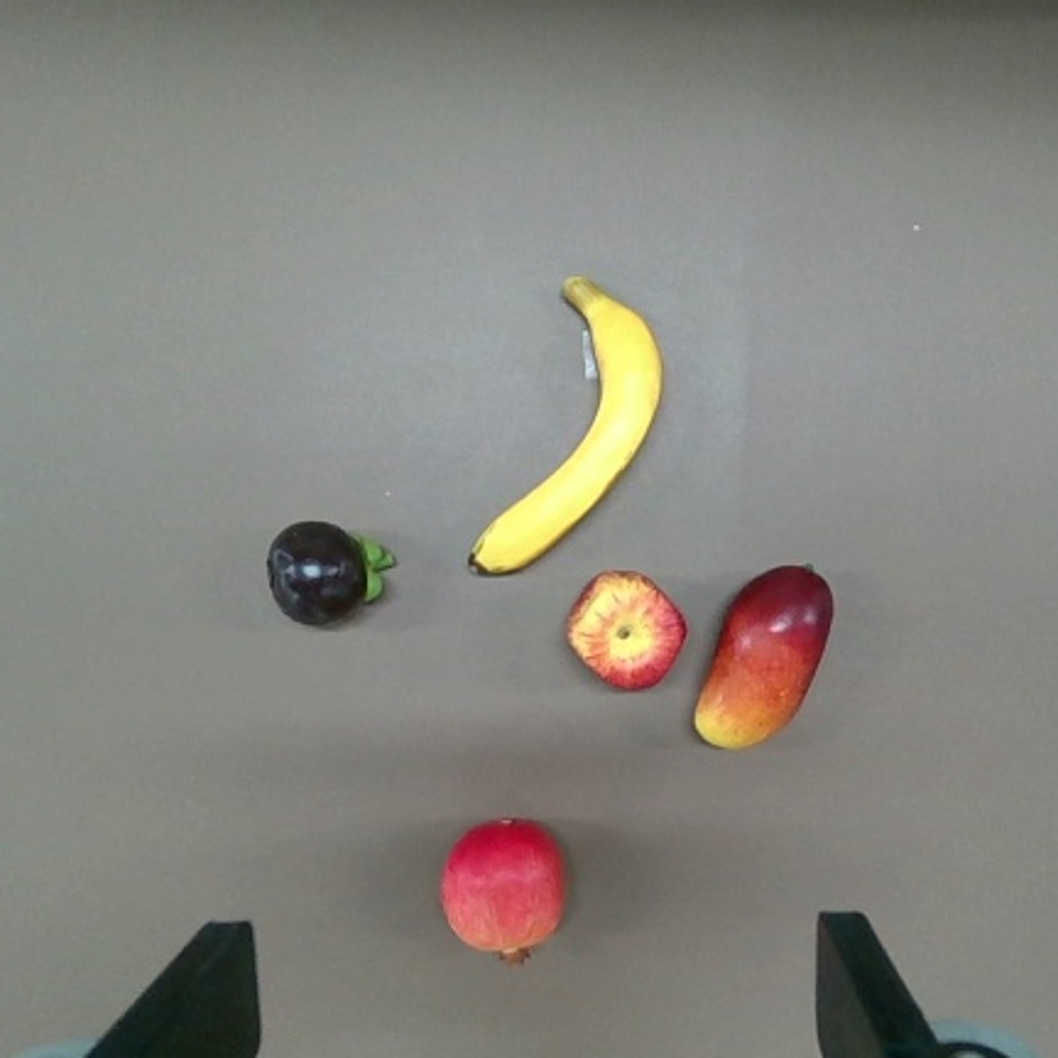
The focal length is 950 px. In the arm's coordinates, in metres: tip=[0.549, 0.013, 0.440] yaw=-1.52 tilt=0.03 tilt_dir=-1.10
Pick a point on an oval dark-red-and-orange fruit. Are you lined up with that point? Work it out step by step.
Oval dark-red-and-orange fruit: at (765, 655)
Going straight down, the gripper lands at: (568, 634)
Error right in the picture ~ 0.116 m
Error up in the picture ~ -0.016 m
Picture right, in the arm's axes = (cos(yaw), sin(yaw)) = (cos(-1.52), sin(-1.52)) = (0.051, -0.999)
Picture up, in the arm's axes = (-sin(yaw), cos(yaw)) = (0.999, 0.051)
Move = error right * picture right + error up * picture up = 0.116 * (0.051, -0.999) + (-0.016) * (0.999, 0.051) = (-0.010, -0.117) m
Goal = tip + move = (0.549, 0.013) + (-0.010, -0.117) = (0.539, -0.104) m
Distance to move = sqrt((-0.010)**2 + (-0.117)**2) = 0.117 m
Lined up (within 0.02 m)? 0.117 >= 0.02, so no
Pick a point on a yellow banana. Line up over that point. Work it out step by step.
Yellow banana: at (615, 439)
Going straight down, the gripper lands at: (568, 634)
Error right in the picture ~ 0.031 m
Error up in the picture ~ 0.115 m
Picture right, in the arm's axes = (cos(yaw), sin(yaw)) = (cos(-1.52), sin(-1.52)) = (0.051, -0.999)
Picture up, in the arm's axes = (-sin(yaw), cos(yaw)) = (0.999, 0.051)
Move = error right * picture right + error up * picture up = 0.031 * (0.051, -0.999) + 0.115 * (0.999, 0.051) = (0.116, -0.025) m
Goal = tip + move = (0.549, 0.013) + (0.116, -0.025) = (0.665, -0.012) m
Distance to move = sqrt(0.116**2 + (-0.025)**2) = 0.119 m
Already lined up (within 0.02 m)? 0.119 >= 0.02, so no
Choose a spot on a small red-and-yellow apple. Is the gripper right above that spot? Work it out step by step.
Small red-and-yellow apple: at (625, 628)
Going straight down, the gripper lands at: (568, 634)
Error right in the picture ~ 0.033 m
Error up in the picture ~ 0.003 m
Picture right, in the arm's axes = (cos(yaw), sin(yaw)) = (cos(-1.52), sin(-1.52)) = (0.051, -0.999)
Picture up, in the arm's axes = (-sin(yaw), cos(yaw)) = (0.999, 0.051)
Move = error right * picture right + error up * picture up = 0.033 * (0.051, -0.999) + 0.003 * (0.999, 0.051) = (0.005, -0.033) m
Goal = tip + move = (0.549, 0.013) + (0.005, -0.033) = (0.554, -0.020) m
Distance to move = sqrt(0.005**2 + (-0.033)**2) = 0.033 m
Lined up (within 0.02 m)? 0.033 >= 0.02, so no
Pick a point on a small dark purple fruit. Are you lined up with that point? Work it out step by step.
Small dark purple fruit: at (319, 571)
Going straight down, the gripper lands at: (568, 634)
Error right in the picture ~ -0.145 m
Error up in the picture ~ 0.039 m
Picture right, in the arm's axes = (cos(yaw), sin(yaw)) = (cos(-1.52), sin(-1.52)) = (0.051, -0.999)
Picture up, in the arm's axes = (-sin(yaw), cos(yaw)) = (0.999, 0.051)
Move = error right * picture right + error up * picture up = -0.145 * (0.051, -0.999) + 0.039 * (0.999, 0.051) = (0.032, 0.147) m
Goal = tip + move = (0.549, 0.013) + (0.032, 0.147) = (0.581, 0.160) m
Distance to move = sqrt(0.032**2 + 0.147**2) = 0.150 m
Lined up (within 0.02 m)? 0.150 >= 0.02, so no
